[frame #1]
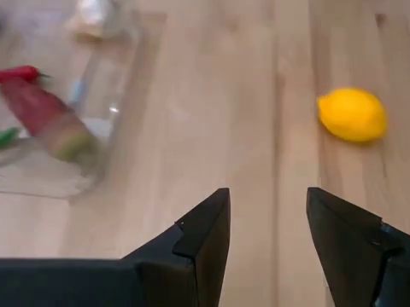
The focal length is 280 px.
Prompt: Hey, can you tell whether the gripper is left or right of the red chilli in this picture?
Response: right

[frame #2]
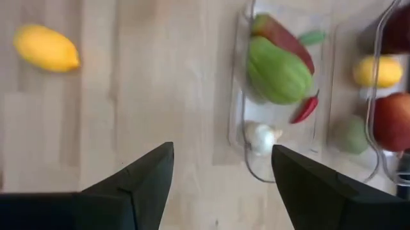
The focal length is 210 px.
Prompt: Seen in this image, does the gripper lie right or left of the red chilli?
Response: left

